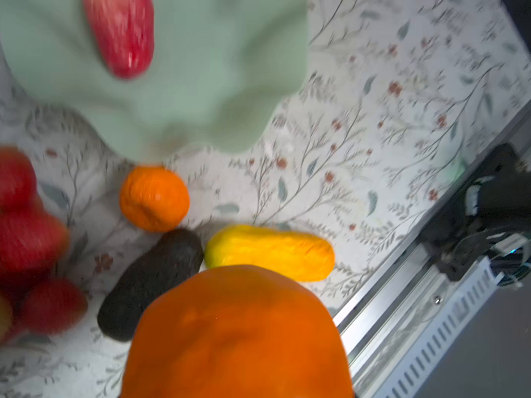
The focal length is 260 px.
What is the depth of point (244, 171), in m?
0.252
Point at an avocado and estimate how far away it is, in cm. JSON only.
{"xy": [170, 263], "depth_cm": 18.6}
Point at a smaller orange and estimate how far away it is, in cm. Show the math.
Pixel: (154, 193)
Opposite edges: (119, 199), (189, 199)
Size in the image = 189 - 119 = 70 px
Actual size ≈ 5.1 cm
Depth = focal length × actual size / size in the image = 260 × 5.1 / 70 = 18.9 cm
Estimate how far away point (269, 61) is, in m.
0.226
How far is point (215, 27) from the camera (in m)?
0.248
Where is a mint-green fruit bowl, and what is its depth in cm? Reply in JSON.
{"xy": [230, 54], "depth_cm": 25.1}
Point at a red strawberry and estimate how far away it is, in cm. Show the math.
Pixel: (119, 19)
Opposite edges: (96, 39), (153, 39)
Size in the image = 153 - 96 = 57 px
Actual size ≈ 4.3 cm
Depth = focal length × actual size / size in the image = 260 × 4.3 / 57 = 19.6 cm
